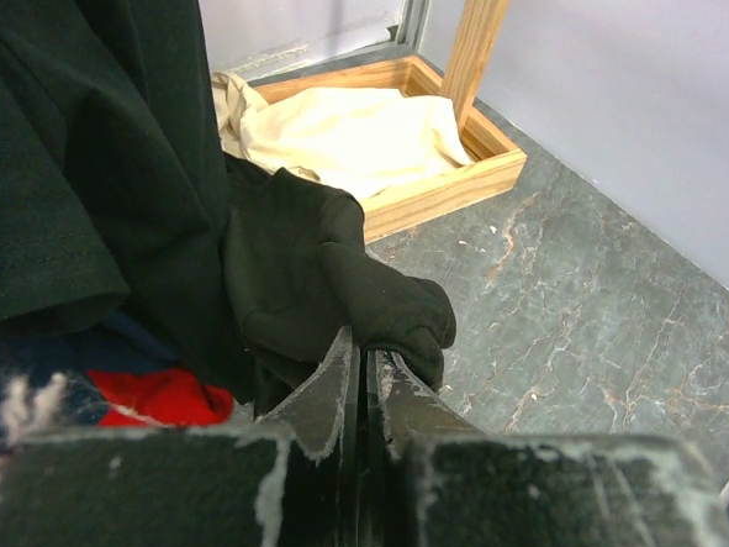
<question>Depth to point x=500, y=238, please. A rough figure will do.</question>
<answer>around 549 mm</answer>
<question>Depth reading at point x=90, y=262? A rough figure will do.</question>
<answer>around 172 mm</answer>
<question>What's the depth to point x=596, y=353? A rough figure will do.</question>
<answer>around 470 mm</answer>
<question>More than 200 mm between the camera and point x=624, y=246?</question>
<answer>yes</answer>
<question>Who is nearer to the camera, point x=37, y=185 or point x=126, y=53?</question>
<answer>point x=37, y=185</answer>
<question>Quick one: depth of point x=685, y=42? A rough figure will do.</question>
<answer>around 527 mm</answer>
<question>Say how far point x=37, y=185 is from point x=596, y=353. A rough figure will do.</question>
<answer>around 472 mm</answer>
